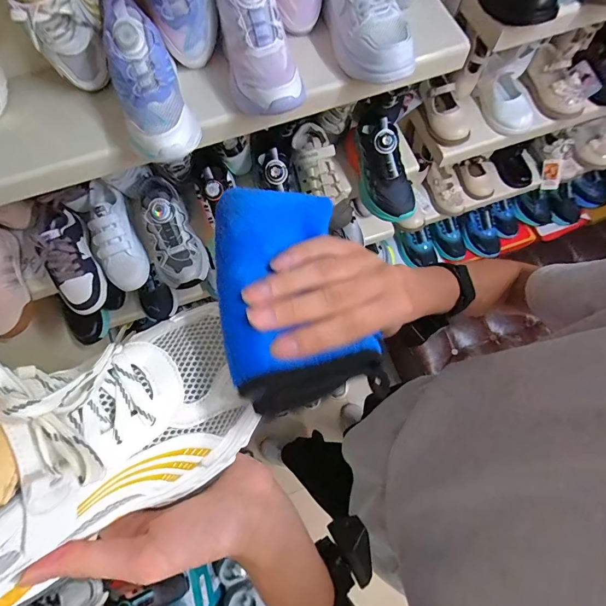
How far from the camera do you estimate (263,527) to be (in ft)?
0.761

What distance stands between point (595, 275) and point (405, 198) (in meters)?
0.422

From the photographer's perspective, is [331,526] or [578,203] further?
[578,203]

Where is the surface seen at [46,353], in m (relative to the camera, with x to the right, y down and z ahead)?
(-0.658, 0.130, 0.909)

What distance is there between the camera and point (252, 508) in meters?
0.230

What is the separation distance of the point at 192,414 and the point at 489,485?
0.247 meters

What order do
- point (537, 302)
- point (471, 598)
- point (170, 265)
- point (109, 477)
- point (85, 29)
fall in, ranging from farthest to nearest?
point (170, 265) > point (85, 29) > point (537, 302) > point (471, 598) > point (109, 477)

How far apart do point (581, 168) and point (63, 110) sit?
1.358 metres

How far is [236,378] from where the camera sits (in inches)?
7.74

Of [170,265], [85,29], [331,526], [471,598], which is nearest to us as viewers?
[471,598]

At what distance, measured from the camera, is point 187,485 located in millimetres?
235

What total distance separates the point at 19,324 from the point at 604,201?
1.798m

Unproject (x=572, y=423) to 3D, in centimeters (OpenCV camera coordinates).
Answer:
(19.9, 8.8, 26.1)

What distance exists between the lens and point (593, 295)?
32.8 cm

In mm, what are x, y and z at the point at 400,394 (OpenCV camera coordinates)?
(164, 153, 597)

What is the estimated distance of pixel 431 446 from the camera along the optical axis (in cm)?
39.9

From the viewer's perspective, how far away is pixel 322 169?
2.386 ft

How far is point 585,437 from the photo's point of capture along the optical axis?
24.4 cm

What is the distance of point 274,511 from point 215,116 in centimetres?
51.5

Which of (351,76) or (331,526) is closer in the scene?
(331,526)

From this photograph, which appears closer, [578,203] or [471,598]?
[471,598]

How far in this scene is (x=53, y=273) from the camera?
0.681 meters

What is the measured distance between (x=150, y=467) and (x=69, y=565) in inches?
2.42
